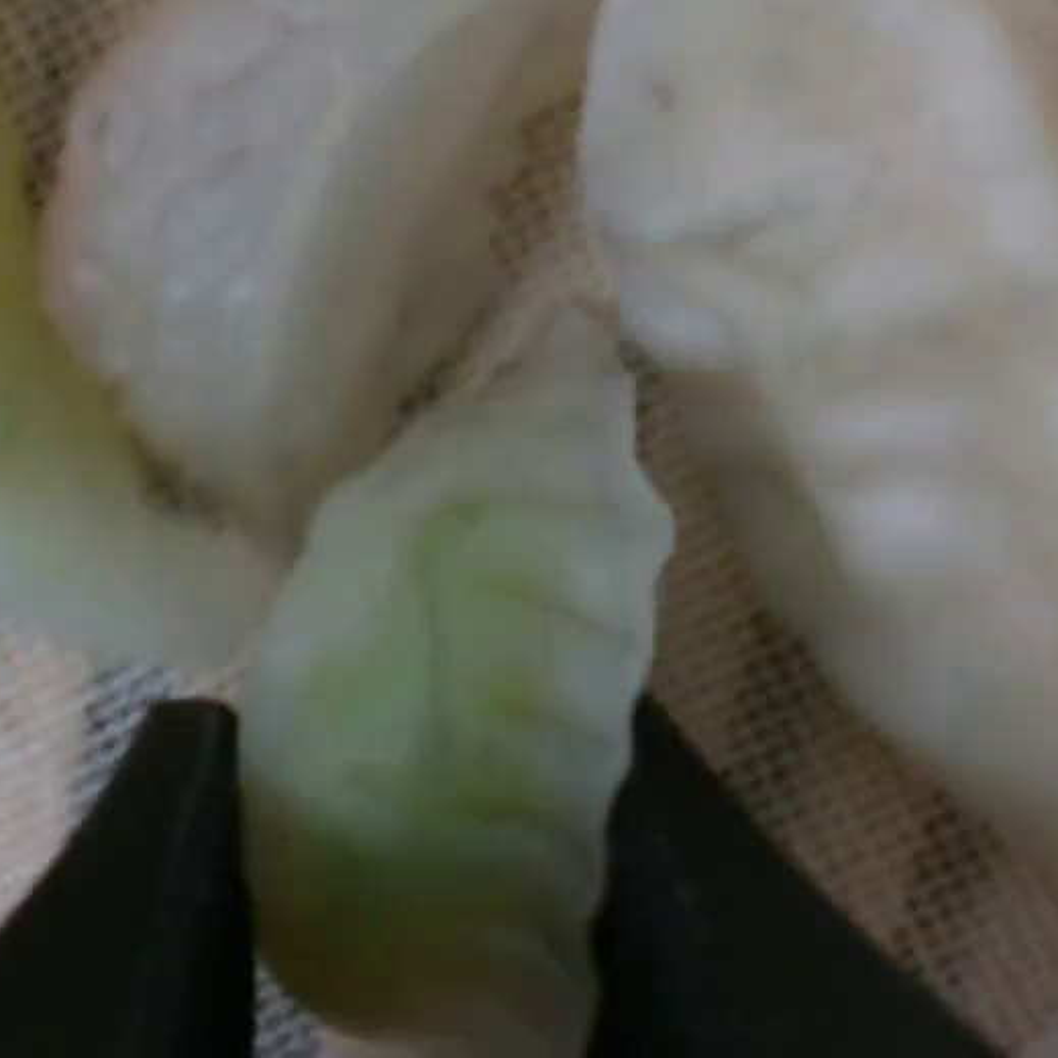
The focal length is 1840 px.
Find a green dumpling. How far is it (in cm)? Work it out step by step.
Position in the image: (447, 694)
Opposite edges: (260, 648), (632, 710)
Size in pixels = √((632 − 260)² + (710 − 648)²) = 377 px
Real size ≈ 2.0 cm
Depth = focal length × real size ÷ size in pixels = 1840 × 2.0 ÷ 377 = 9.8 cm
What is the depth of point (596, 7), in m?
0.12
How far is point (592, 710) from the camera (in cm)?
9.6
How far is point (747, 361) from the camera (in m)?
0.11
